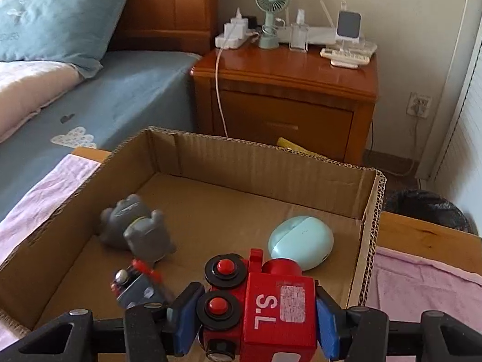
1. With 12 o'clock as straight ahead, which is closer to the direction of the grey toy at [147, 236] for a viewer in front of the camera looking back at it: 3 o'clock or 9 o'clock?
3 o'clock
2. Moving sideways, through which edge could the grey toy leave the frame after the shorter trip: right or left?
left
